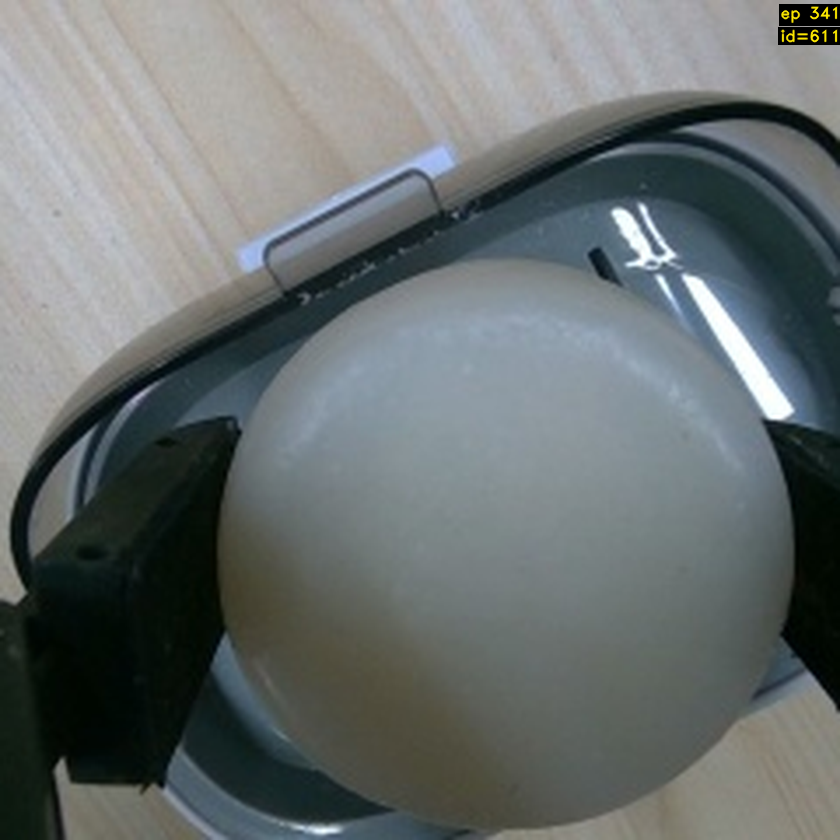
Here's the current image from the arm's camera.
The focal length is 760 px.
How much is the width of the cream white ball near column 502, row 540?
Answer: 2.4 in
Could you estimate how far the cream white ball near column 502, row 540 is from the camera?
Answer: 3.0 in
